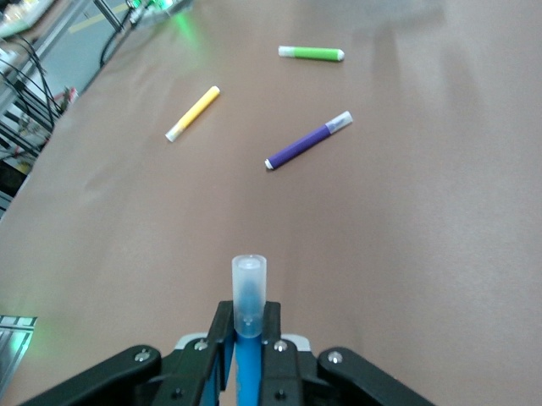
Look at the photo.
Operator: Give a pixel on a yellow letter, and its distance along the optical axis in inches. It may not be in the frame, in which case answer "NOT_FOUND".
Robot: NOT_FOUND
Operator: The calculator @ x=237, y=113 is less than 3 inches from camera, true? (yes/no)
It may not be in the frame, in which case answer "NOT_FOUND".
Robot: NOT_FOUND
Operator: From this vantage point, how far off is the blue marker @ x=250, y=292 (inches)? It may not be in the frame, in which case answer "NOT_FOUND".
Robot: 5.5 inches.
